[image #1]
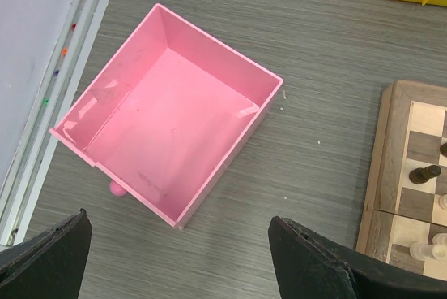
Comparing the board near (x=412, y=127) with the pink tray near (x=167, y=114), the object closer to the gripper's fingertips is the pink tray.
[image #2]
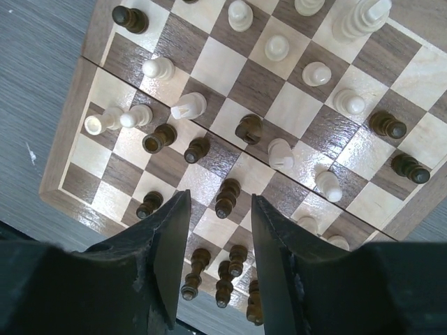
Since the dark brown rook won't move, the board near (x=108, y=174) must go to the right in the image to meet it.
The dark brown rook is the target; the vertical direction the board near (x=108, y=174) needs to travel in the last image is down.
